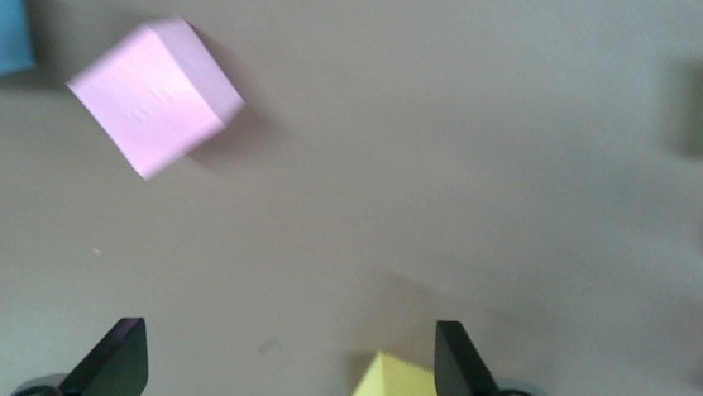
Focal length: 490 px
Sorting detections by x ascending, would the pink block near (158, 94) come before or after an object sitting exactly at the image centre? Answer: before
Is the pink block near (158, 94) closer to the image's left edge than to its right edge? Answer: yes
